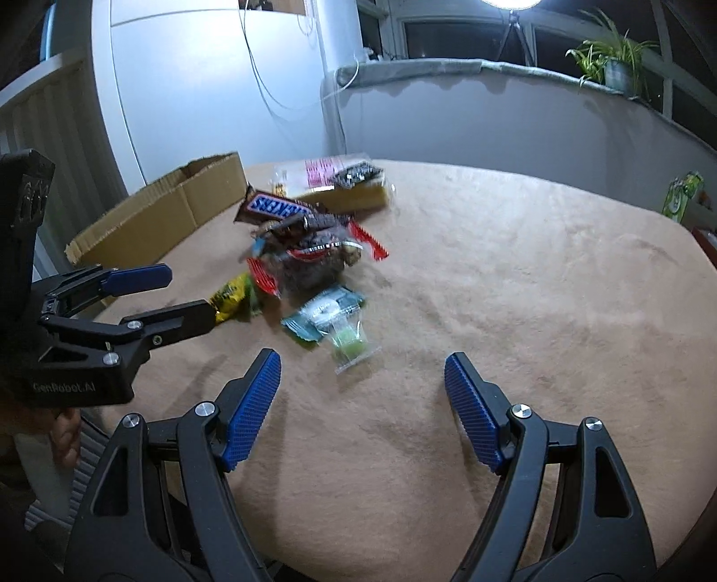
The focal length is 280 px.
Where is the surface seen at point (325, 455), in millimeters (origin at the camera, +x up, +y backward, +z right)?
(-72, -99, -14)

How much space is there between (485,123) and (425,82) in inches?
7.85

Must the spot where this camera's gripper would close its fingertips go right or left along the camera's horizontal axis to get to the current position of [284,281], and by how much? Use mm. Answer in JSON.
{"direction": "left", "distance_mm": 47}

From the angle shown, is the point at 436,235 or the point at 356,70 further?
the point at 356,70

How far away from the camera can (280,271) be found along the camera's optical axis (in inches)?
6.49

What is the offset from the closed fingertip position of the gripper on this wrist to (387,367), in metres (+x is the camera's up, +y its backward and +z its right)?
(-0.004, -0.001, 0.012)

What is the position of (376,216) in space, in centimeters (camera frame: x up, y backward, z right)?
(6.2, -25.2, 1.5)

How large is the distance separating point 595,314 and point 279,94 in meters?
0.744

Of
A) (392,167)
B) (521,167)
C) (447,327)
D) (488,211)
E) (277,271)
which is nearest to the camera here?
(447,327)

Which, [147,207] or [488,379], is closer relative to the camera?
[488,379]

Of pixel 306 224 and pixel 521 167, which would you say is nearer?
pixel 306 224

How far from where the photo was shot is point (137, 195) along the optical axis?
320mm

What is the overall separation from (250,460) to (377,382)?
2.78 inches

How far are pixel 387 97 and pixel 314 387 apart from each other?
80.6cm

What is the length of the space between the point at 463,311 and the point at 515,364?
0.044m

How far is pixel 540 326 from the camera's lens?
0.437 feet

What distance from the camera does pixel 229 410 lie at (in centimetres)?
7.2

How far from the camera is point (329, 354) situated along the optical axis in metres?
0.140

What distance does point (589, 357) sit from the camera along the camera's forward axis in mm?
109

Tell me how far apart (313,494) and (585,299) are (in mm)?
193

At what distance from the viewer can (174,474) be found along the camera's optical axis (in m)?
0.088

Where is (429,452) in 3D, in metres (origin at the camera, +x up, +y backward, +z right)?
(-0.068, -0.095, 0.028)

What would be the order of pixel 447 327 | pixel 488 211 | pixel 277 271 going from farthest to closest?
pixel 488 211 → pixel 277 271 → pixel 447 327

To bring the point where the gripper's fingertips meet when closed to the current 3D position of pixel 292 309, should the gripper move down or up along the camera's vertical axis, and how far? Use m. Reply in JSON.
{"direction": "up", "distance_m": 0.021}

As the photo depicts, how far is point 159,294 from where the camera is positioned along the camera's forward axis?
201 mm

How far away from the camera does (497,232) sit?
0.211 metres

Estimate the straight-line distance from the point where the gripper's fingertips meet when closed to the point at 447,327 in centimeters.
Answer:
5.0
